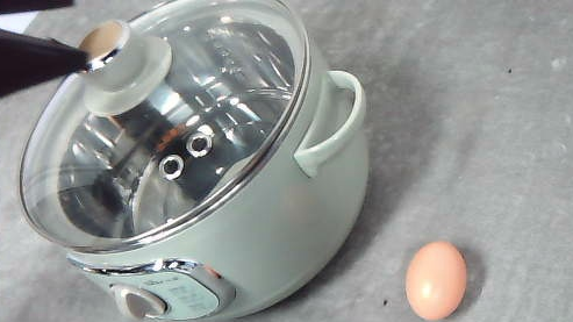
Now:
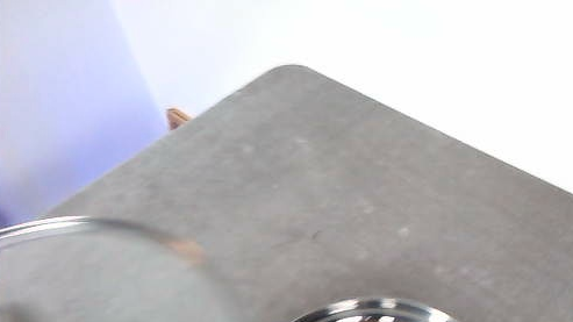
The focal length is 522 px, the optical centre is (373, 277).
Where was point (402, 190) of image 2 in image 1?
out of view
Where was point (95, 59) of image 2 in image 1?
out of view
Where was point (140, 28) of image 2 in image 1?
out of view
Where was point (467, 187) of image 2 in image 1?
out of view
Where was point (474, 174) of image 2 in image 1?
out of view
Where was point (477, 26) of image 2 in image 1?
out of view
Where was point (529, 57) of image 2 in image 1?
out of view
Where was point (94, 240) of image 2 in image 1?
out of view
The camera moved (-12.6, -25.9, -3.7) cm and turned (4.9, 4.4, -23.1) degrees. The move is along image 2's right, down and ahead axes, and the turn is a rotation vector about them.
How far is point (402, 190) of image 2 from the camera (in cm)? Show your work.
In image 1: out of view, so can't triangulate
Depth ≈ 73.8 cm
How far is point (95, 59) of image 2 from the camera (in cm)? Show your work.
In image 1: out of view, so can't triangulate
Depth ≈ 106.7 cm
